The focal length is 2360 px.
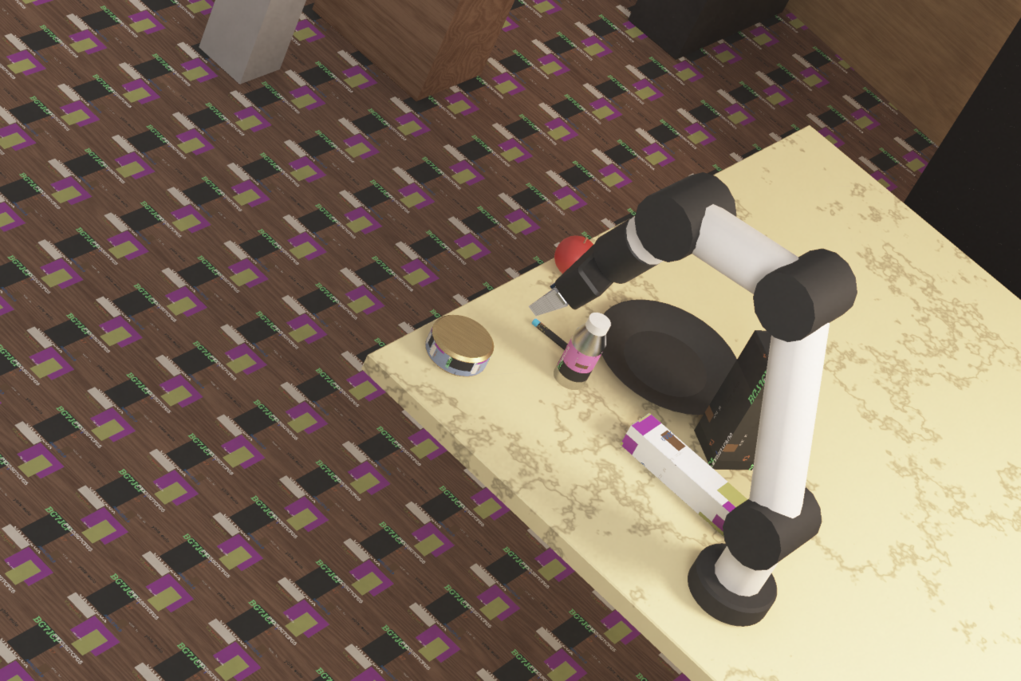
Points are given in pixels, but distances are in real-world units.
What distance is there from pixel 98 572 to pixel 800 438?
1.363 m

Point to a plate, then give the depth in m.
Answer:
(666, 355), 3.213 m

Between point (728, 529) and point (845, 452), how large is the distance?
1.414 ft

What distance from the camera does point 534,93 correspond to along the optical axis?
501.4 cm

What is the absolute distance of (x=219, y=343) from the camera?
4130 mm

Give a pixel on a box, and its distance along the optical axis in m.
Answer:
[682, 470], 3.006 m

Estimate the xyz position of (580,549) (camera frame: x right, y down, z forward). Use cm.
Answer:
(8.6, 25.6, 289.5)

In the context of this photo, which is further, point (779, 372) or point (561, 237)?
point (561, 237)

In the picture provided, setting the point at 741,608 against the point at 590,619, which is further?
the point at 590,619

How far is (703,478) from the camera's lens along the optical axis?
300.9cm

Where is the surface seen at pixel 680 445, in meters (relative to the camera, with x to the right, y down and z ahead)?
(0.218, 0.135, 3.038)

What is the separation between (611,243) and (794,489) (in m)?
0.365

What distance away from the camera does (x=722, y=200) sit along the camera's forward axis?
2769mm

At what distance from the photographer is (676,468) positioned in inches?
118.51

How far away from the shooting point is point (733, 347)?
3.286 meters

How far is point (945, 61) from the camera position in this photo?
211.52 inches

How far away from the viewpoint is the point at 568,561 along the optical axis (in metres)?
2.907

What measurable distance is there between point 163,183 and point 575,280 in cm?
171.0

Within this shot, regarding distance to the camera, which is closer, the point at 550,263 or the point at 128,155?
the point at 550,263
